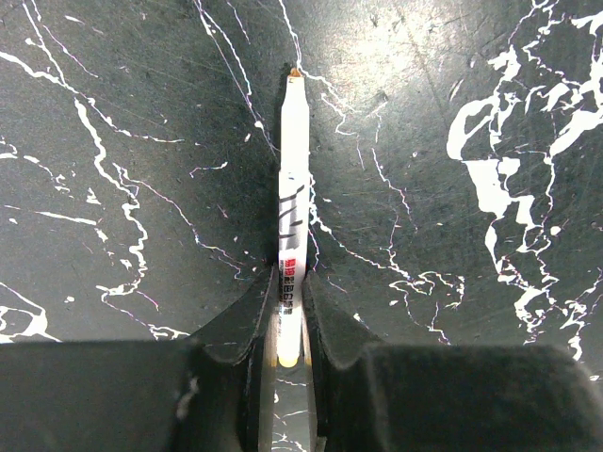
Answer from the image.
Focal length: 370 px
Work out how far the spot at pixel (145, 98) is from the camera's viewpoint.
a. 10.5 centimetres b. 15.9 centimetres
a
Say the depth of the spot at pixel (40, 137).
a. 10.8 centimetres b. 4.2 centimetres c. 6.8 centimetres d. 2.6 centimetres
a
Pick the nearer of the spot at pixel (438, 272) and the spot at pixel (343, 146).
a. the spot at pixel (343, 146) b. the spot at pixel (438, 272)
a
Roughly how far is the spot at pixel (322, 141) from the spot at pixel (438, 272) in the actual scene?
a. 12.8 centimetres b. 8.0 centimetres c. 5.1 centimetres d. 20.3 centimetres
b
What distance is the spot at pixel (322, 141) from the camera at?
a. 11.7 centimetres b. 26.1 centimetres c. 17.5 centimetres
a
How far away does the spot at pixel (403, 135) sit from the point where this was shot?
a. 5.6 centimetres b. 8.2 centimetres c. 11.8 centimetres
c
